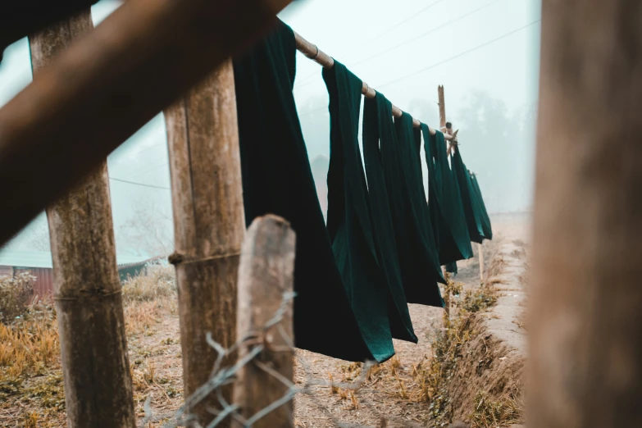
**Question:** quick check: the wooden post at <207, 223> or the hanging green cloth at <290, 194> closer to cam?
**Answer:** wooden post

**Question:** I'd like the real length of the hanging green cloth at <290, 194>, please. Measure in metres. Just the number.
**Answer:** 0.79

